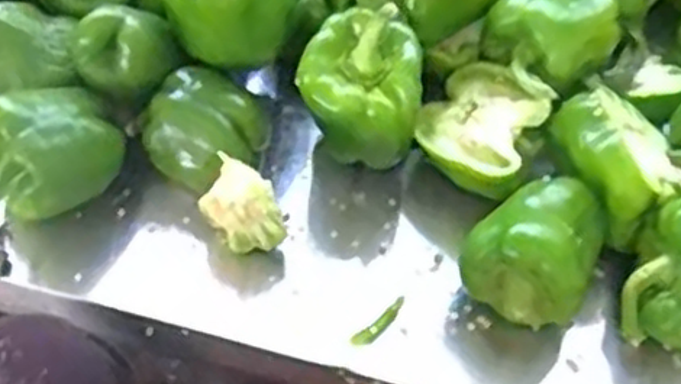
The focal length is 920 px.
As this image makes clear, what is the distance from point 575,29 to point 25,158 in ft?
1.12

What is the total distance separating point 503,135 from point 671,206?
0.11 m

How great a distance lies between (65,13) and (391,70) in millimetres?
233

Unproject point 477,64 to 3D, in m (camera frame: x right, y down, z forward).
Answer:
(0.089, -0.084, 0.613)

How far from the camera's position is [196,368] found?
0.56m

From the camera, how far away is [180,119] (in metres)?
0.57

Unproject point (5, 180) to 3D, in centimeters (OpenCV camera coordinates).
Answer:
(-20.6, -0.7, 54.9)

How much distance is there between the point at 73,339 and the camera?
1.512 feet

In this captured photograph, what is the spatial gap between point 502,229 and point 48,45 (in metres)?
0.32

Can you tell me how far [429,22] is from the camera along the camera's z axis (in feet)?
1.95

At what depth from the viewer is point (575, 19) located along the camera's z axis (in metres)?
0.57

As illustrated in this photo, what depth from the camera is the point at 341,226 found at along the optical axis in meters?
0.59

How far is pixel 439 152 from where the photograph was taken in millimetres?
581

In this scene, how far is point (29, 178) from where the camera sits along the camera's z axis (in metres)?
0.54

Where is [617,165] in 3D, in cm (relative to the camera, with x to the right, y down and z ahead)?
(15.8, -1.5, 54.0)

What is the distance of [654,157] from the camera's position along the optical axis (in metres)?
0.57

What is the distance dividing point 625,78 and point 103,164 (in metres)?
0.35
